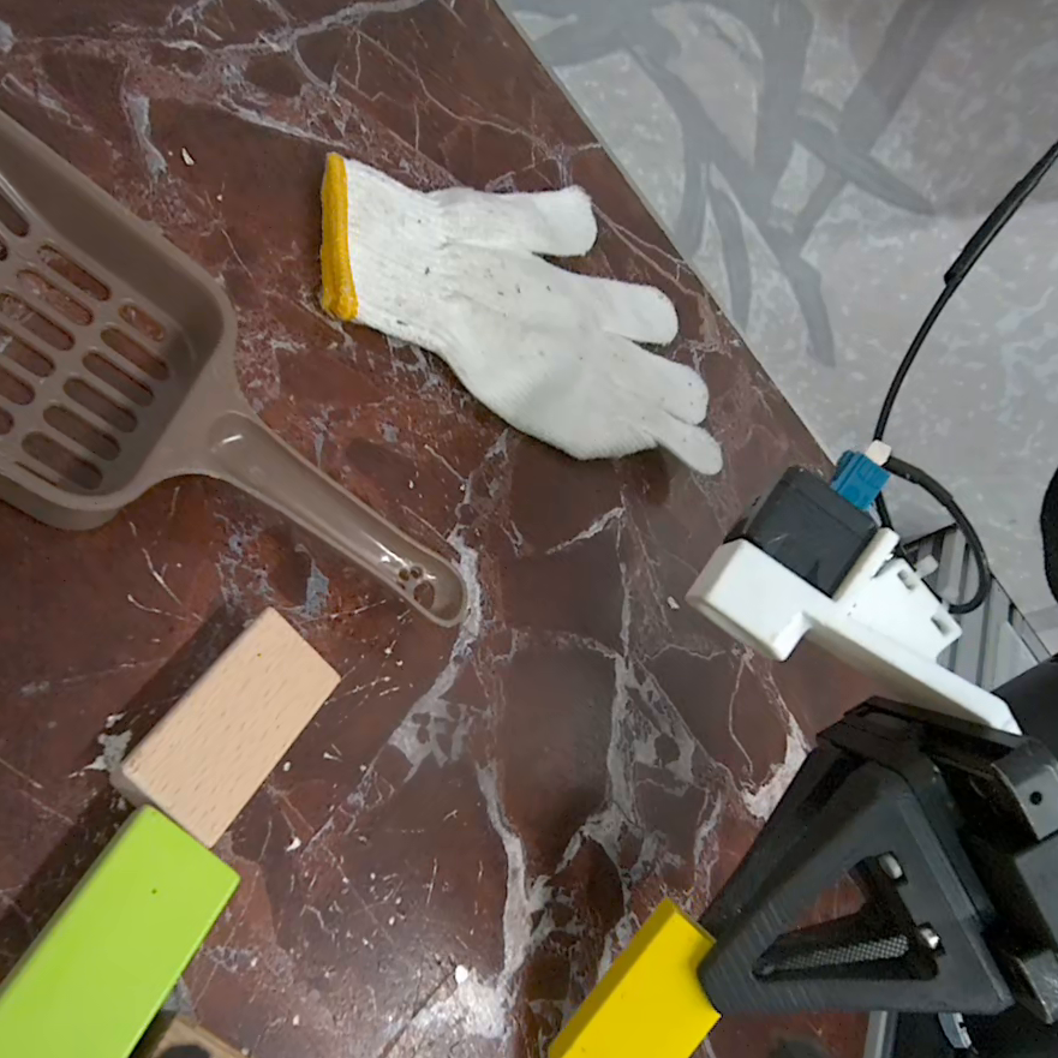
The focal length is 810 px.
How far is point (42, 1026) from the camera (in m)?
0.17
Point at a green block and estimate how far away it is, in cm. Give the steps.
Pixel: (51, 1041)
Edge pixels: (44, 931), (160, 1008)
Size in pixels = sqrt((160 - 44)^2 + (1008 - 931)^2) = 139 px
True size: about 3.0 cm
Depth = focal length * true size / size in pixels = 810 * 3.0 / 139 = 17.5 cm
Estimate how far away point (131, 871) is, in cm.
19.0
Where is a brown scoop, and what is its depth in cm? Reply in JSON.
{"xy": [3, 316], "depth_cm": 22.5}
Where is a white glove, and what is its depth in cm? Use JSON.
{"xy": [435, 272], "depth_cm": 32.7}
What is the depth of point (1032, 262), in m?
0.47
